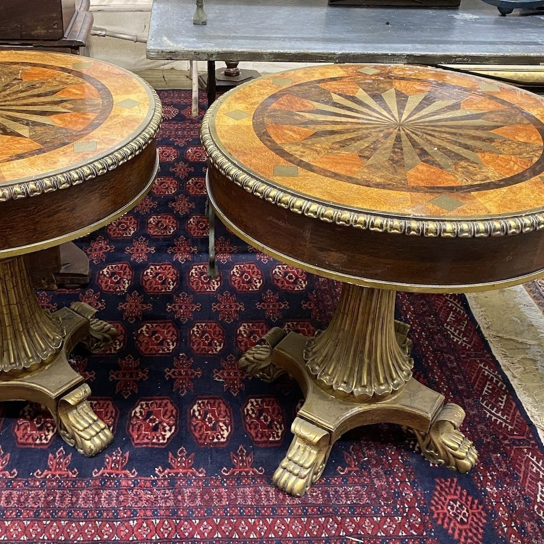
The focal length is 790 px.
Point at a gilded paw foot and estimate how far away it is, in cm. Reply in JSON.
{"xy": [303, 458], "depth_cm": 159.2}
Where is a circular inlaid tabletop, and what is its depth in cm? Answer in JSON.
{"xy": [408, 151], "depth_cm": 137.5}
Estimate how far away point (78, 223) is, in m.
1.394
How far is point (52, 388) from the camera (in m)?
1.689
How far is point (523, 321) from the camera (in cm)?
206.5
